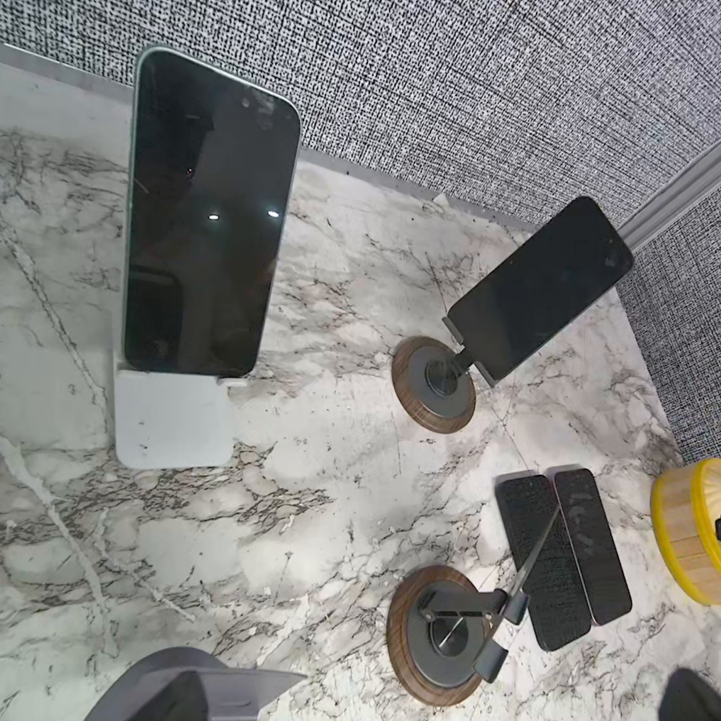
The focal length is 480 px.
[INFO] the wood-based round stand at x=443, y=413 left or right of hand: right
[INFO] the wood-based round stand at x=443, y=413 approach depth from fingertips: 32.7 cm
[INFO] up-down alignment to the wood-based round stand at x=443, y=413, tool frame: 10.0 cm down
